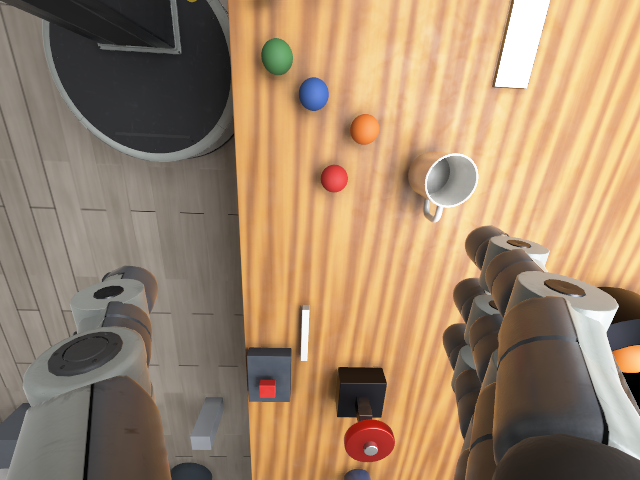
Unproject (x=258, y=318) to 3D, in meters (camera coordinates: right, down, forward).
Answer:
(-0.140, 0.178, 0.653)

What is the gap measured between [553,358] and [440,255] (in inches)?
23.45

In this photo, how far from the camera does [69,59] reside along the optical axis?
88.3 cm

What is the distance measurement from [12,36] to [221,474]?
8.394ft

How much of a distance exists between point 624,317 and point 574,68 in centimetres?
47.6

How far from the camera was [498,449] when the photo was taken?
0.167 ft

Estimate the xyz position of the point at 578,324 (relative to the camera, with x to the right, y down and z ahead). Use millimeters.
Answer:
(61, 20, 68)

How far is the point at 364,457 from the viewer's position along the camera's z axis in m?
0.60

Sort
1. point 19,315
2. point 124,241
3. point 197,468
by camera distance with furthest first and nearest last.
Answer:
point 197,468 > point 19,315 > point 124,241

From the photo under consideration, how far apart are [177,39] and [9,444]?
7.015 feet

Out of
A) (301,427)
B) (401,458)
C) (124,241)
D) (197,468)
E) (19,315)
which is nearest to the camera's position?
(301,427)

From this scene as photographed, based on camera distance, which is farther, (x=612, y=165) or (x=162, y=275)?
(x=162, y=275)

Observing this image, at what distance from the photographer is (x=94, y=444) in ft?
0.20

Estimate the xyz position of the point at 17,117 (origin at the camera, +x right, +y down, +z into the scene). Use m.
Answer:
(-1.228, -0.497, 1.168)

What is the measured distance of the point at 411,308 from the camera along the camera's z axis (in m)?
0.66

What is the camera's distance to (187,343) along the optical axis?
1.58 meters

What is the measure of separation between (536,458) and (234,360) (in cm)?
179.0

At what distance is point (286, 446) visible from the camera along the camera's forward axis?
80.1cm

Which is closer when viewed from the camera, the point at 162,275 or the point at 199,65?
the point at 199,65

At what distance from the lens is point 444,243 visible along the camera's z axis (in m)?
0.60

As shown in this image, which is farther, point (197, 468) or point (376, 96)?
point (197, 468)

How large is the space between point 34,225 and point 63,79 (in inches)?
31.22

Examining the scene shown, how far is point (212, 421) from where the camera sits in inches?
61.89
